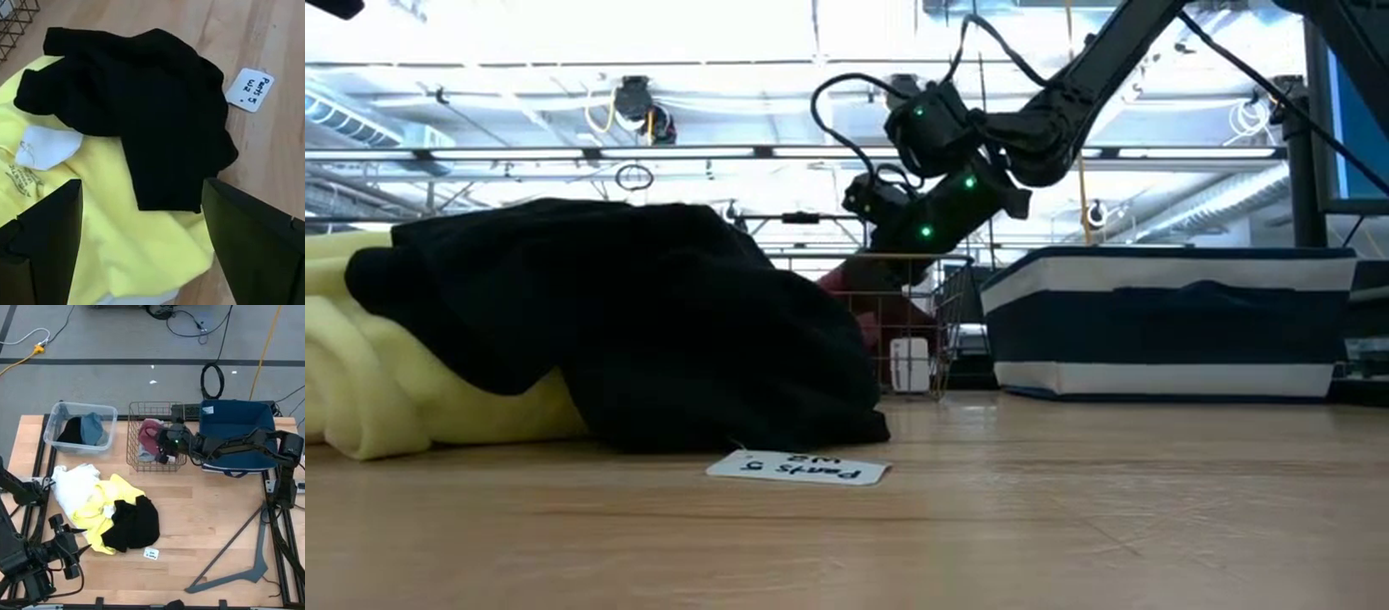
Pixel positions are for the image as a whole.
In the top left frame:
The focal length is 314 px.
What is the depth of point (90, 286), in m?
0.211
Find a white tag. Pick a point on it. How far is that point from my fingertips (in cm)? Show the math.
Where the fingertips would meet: pixel (140, 189), depth: about 11.0 cm
White tag: pixel (251, 90), depth: about 31.8 cm
Ahead = object depth - fingertip depth = 31.8 - 11.0 = 20.8 cm
Right of the fingertips: about 13.3 cm
Down from the fingertips: about -6.4 cm
Distance = sqrt(ahead^2 + right^2 + down^2) = sqrt(20.8^2 + 13.3^2 + (-6.4)^2) = 25.5 cm
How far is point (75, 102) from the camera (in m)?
0.223
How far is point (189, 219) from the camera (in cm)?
20.9
